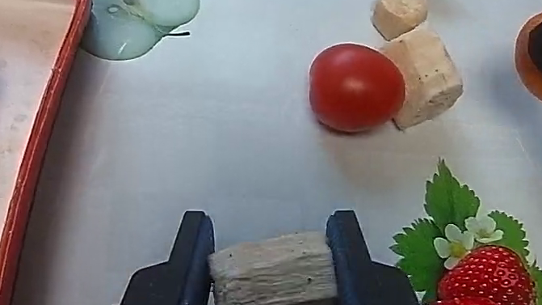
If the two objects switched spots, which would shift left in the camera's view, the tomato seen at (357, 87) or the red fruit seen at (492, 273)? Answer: the red fruit
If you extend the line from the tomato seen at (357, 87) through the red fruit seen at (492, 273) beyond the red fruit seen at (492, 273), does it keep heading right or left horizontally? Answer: right
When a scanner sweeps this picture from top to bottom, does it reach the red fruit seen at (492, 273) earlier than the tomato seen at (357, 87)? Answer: no
